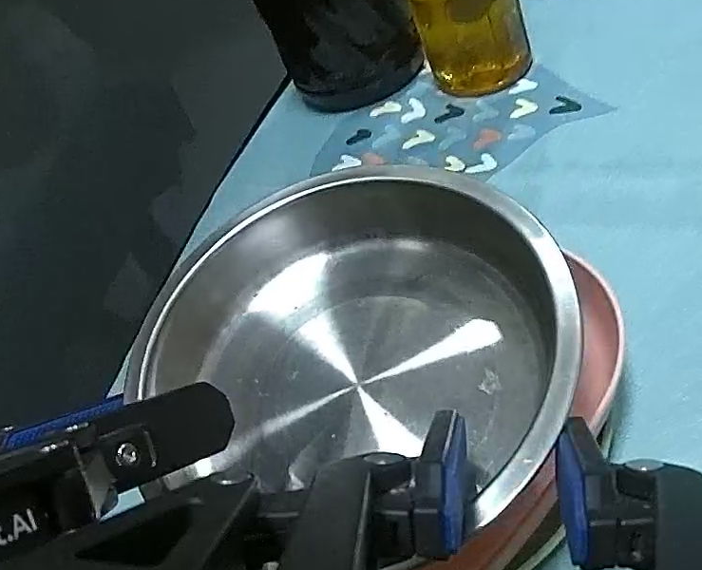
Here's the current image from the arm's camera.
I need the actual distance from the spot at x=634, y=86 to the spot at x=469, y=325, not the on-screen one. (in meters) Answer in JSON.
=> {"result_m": 0.187}
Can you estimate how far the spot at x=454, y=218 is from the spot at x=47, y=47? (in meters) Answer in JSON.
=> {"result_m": 0.320}
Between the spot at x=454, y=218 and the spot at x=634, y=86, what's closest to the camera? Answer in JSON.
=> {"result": "spot at x=454, y=218"}
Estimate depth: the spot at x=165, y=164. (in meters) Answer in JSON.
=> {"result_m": 0.486}
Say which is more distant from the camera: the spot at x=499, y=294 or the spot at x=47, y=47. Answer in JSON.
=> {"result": "spot at x=47, y=47"}
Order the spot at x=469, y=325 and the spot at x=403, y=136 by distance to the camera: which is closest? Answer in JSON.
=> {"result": "spot at x=469, y=325"}
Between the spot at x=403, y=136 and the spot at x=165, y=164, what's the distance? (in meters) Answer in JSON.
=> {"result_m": 0.217}
